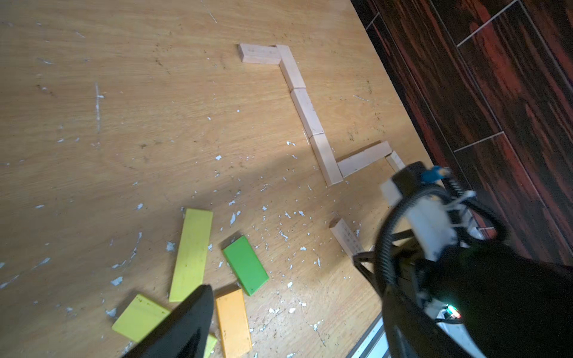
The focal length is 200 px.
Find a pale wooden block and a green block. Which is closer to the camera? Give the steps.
Pale wooden block: at (319, 142), depth ≈ 36.1 cm
Green block: at (241, 257), depth ≈ 24.1 cm
Depths: 24.1 < 36.1
Answer: green block
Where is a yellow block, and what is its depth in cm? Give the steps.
Position in the image: (192, 252)
Opposite edges: (177, 254), (205, 259)
Apparent size = sqrt((205 - 177)^2 + (259 - 254)^2) = 28 px
Physical size ≈ 2.9 cm
Depth = focal length * physical size / apparent size = 200 * 2.9 / 28 = 20.7 cm
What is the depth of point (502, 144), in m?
0.495
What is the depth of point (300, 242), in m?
0.301
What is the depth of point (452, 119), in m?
0.556
